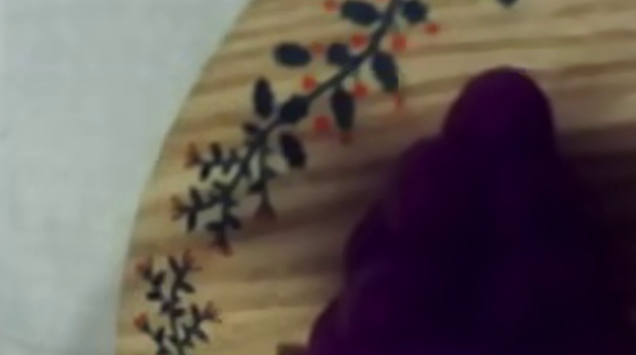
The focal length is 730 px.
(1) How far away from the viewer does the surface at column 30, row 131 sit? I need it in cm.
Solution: 20.5 cm
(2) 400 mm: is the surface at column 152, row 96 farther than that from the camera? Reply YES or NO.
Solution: NO
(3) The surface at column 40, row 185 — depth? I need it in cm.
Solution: 20.7 cm
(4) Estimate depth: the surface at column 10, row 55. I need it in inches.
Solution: 8.1 in
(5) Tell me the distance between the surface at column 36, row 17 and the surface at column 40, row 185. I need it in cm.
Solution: 4.9 cm
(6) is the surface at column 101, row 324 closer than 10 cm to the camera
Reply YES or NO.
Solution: NO
